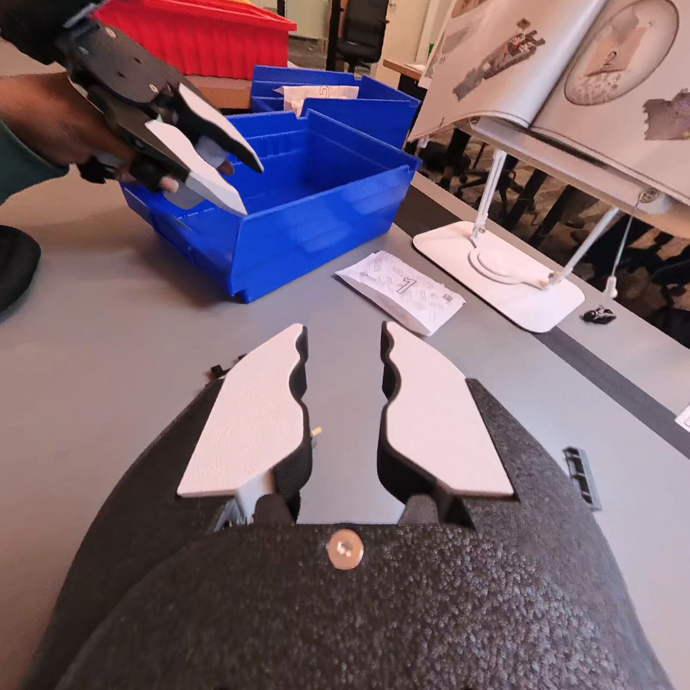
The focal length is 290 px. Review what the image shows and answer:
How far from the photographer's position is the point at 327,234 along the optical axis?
32.8 cm

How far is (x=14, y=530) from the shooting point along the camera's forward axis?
0.553 feet

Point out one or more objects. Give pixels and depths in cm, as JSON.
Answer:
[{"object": "booklet", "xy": [561, 62], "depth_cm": 26.2}]

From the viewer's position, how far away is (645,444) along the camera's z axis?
277 mm

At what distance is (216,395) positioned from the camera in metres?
0.09

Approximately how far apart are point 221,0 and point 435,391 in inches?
43.74

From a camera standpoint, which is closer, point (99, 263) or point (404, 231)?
point (99, 263)

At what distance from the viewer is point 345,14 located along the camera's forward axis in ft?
10.60

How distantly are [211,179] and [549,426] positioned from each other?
1.238 ft

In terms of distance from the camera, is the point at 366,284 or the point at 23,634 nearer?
the point at 23,634

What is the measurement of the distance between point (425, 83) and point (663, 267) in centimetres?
199.1

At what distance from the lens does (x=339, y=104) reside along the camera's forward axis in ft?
1.73

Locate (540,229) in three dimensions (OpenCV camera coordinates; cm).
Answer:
(115.6, -68.3, 172.6)

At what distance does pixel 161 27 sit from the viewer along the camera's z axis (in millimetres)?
538

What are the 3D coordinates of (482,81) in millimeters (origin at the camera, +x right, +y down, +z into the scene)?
(138, -264, 292)

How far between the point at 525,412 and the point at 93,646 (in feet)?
1.04

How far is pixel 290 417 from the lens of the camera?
0.261 feet

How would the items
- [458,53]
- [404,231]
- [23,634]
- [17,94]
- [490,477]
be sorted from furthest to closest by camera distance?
[404,231] → [458,53] → [17,94] → [23,634] → [490,477]
